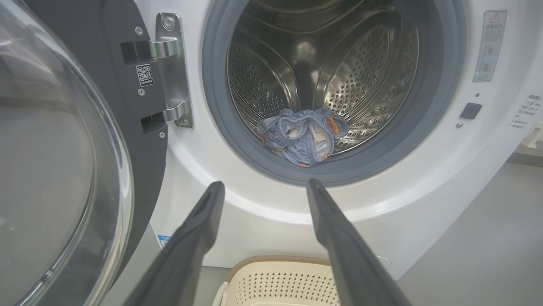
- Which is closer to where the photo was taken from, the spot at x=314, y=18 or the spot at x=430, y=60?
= spot at x=430, y=60
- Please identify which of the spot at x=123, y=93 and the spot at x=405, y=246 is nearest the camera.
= spot at x=123, y=93
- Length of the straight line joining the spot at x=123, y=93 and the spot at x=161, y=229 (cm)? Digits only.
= 34.6
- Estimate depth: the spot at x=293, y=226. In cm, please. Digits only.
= 40.8
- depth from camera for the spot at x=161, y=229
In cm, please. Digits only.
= 45.2
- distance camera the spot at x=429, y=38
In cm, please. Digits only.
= 25.5
